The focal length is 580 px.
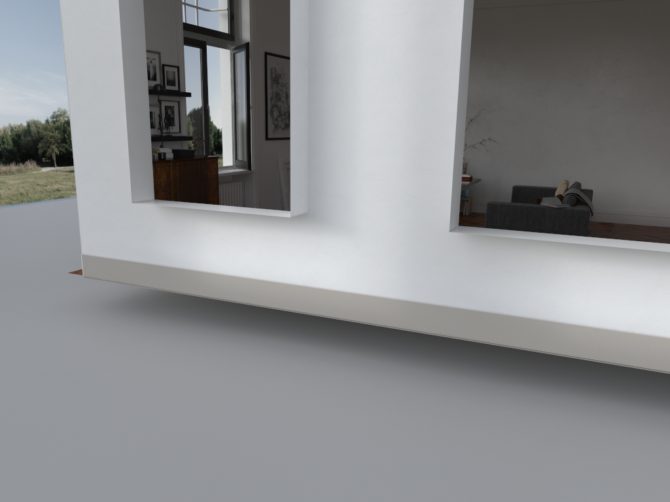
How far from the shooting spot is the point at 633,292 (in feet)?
13.0

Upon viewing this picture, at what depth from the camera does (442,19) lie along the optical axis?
412 centimetres

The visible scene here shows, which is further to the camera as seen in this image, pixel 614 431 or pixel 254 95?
pixel 254 95

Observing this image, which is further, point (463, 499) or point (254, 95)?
point (254, 95)

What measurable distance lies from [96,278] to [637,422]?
16.8 feet

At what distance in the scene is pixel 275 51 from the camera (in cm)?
912

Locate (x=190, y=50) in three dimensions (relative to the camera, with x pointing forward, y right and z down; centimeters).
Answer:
(771, -193, -284)

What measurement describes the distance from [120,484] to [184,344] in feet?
7.07

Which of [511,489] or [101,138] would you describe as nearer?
[511,489]

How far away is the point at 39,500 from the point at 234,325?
9.50 feet

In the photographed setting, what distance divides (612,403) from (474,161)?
7254mm

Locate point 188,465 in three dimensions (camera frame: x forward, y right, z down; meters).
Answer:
(3.49, -0.88, 1.21)

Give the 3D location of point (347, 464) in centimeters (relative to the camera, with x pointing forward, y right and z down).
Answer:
(353, 7, 122)

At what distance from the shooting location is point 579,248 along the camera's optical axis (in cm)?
406

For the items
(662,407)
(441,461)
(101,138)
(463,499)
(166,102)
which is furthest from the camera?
(166,102)

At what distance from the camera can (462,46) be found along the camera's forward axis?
12.7ft

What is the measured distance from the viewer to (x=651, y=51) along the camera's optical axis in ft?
31.0

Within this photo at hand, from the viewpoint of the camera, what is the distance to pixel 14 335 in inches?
217

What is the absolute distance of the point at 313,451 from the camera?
3.66 metres

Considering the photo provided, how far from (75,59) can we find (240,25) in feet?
11.5

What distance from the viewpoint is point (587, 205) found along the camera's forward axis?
7441 mm

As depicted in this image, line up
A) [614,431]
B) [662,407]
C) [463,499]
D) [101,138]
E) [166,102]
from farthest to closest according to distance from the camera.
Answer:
1. [166,102]
2. [101,138]
3. [662,407]
4. [614,431]
5. [463,499]

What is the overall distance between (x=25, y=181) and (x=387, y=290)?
7028mm
